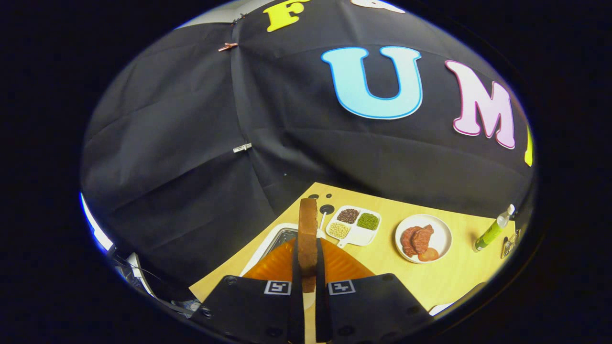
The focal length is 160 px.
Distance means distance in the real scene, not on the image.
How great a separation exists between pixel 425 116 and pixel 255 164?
78.7 cm

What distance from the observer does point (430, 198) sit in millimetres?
478

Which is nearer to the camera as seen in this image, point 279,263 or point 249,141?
point 279,263

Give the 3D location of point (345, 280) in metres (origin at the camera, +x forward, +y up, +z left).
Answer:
(0.068, -0.065, -0.020)

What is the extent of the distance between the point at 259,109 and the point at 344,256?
745mm

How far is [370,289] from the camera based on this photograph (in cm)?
5.6

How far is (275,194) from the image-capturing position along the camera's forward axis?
890mm

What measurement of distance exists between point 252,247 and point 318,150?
498 millimetres

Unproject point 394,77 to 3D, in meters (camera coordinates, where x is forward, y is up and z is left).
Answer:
(0.324, 0.350, -0.255)

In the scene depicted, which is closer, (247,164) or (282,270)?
(282,270)

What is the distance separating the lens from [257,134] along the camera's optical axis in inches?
27.92

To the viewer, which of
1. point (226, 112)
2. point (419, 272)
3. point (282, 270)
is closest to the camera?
point (282, 270)

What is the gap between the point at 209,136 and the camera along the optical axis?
1.829 feet

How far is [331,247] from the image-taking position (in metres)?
0.121

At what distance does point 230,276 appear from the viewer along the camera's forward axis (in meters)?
0.064

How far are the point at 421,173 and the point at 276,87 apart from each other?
2.271 ft

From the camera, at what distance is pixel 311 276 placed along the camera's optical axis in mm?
95

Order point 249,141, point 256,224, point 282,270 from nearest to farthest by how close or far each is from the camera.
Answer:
1. point 282,270
2. point 249,141
3. point 256,224

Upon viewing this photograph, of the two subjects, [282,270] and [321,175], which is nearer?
[282,270]

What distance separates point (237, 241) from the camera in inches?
30.35

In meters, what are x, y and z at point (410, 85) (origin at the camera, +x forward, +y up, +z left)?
(0.312, 0.318, -0.301)

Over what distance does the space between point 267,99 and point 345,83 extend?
0.366 m

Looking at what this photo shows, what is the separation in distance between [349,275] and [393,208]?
502 millimetres
